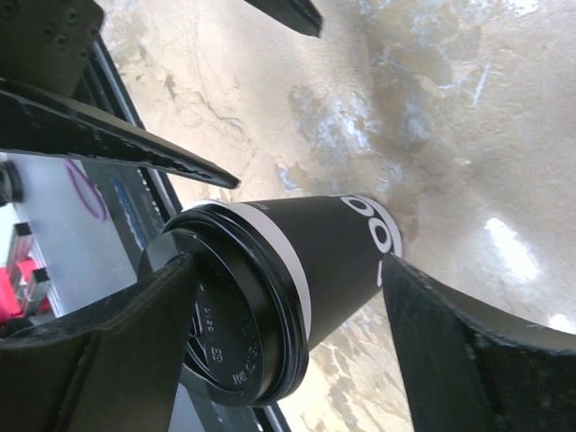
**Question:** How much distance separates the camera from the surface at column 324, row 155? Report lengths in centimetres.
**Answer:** 24.5 centimetres

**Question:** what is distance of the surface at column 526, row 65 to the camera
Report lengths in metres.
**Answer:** 0.161 metres

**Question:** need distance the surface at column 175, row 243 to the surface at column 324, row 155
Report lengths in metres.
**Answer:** 0.130 metres

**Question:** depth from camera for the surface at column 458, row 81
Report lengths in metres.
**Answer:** 0.181 metres

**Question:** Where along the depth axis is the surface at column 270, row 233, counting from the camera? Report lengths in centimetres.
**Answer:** 14.0 centimetres

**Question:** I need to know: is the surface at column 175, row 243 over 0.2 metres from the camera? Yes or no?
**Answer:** No

